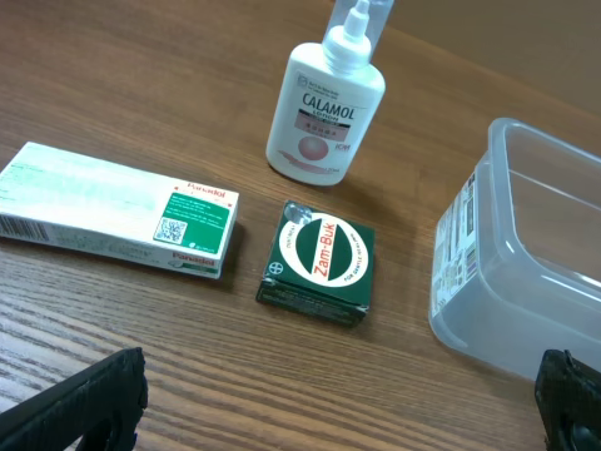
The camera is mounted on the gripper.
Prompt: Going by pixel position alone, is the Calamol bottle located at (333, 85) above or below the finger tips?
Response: above

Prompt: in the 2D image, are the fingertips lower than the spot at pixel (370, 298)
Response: yes

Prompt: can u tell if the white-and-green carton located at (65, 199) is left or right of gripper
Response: left

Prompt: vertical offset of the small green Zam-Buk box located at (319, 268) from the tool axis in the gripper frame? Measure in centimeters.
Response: down by 5.2

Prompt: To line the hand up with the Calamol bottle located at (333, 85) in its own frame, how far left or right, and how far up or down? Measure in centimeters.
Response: left by 0.6 / up by 4.1

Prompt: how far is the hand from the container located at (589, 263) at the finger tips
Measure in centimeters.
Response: 31.3

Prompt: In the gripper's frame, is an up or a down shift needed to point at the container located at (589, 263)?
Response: down

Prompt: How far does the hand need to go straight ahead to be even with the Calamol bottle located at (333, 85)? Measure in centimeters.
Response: 18.5

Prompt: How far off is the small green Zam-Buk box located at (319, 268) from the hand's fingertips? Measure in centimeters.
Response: 13.8

